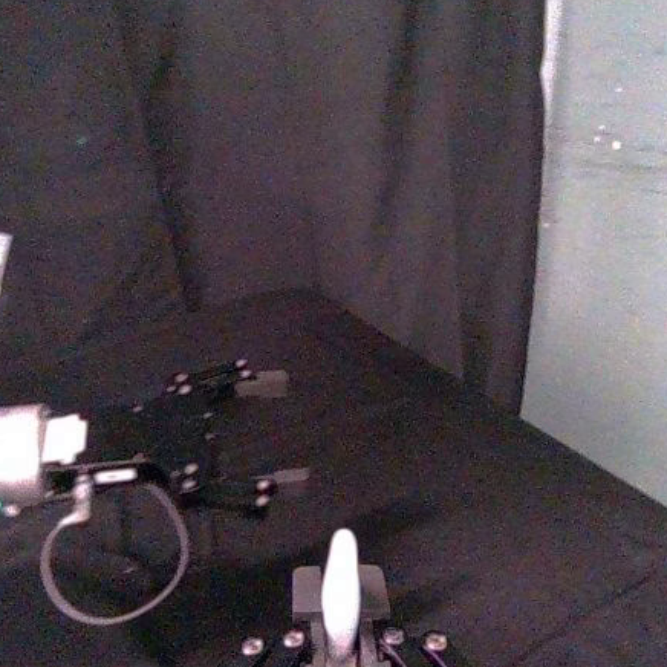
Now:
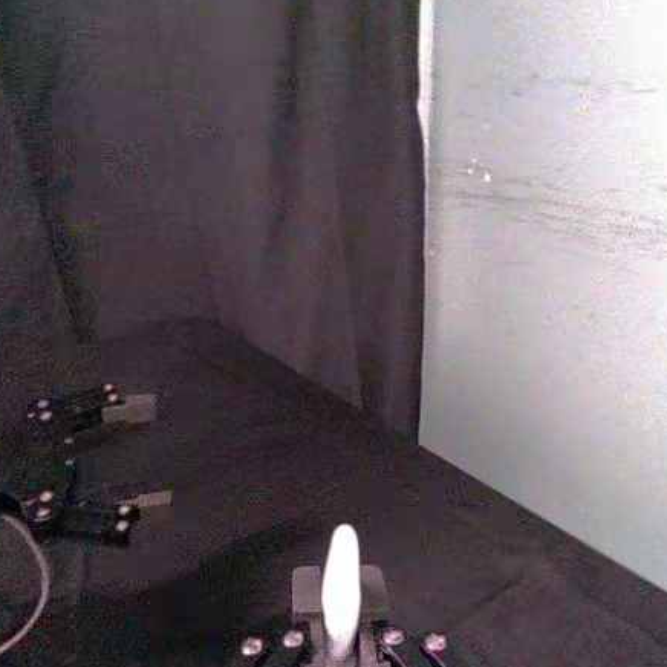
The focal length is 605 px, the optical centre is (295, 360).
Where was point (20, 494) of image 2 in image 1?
[167, 466]
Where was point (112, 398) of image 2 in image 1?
[245, 373]
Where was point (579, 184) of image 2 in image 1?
out of view
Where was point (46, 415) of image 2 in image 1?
[185, 389]
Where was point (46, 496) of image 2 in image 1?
[190, 468]
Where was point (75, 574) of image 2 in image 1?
[208, 540]
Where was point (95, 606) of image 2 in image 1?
[228, 572]
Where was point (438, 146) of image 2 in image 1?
[561, 111]
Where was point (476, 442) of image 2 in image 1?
[585, 422]
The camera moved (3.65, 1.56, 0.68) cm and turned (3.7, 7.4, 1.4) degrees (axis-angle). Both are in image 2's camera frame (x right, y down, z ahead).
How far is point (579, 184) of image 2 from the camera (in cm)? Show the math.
Same point in image 1: out of view, so can't triangulate
Depth by eye ≈ 66.6 cm
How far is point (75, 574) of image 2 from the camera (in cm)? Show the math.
Same point in image 1: (208, 540)
Lens distortion: small
Without the rotation = (208, 540) rotated by (-3.7, -7.4, -1.4) degrees = (129, 592)
Shift in x = 129 - 75 = 54 px
Pixels from centre = 129 - 295 = -166 px
Depth = (focal length × move right - pixels from centre × move ahead) / shift = (605 × 3.65 - (-166) × 0.68) / 54 = (2208.25 - (-112.88)) / 54 = 2321.13 / 54 = 43.0 cm
